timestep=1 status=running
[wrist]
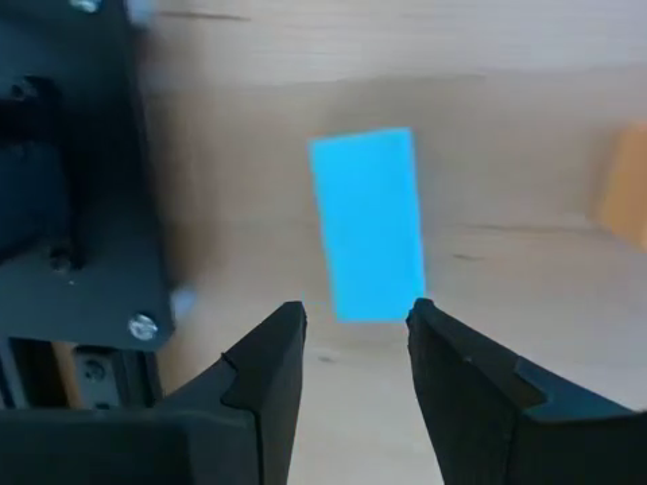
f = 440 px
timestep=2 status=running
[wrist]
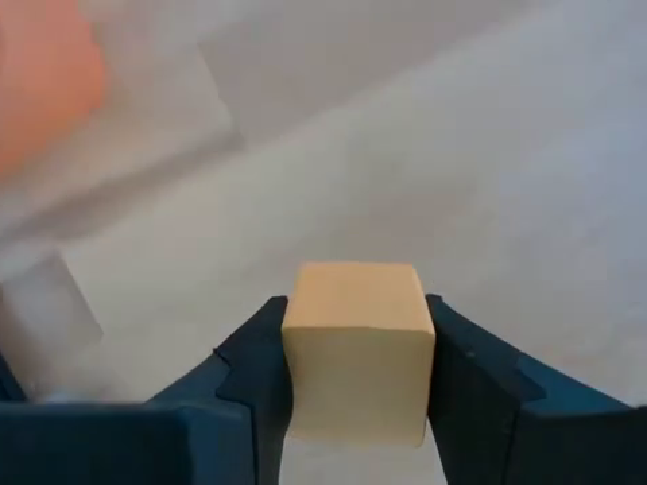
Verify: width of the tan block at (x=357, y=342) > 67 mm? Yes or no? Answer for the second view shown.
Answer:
no
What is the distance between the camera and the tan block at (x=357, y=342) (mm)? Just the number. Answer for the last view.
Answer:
81
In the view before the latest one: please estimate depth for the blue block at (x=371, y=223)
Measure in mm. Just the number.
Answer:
135
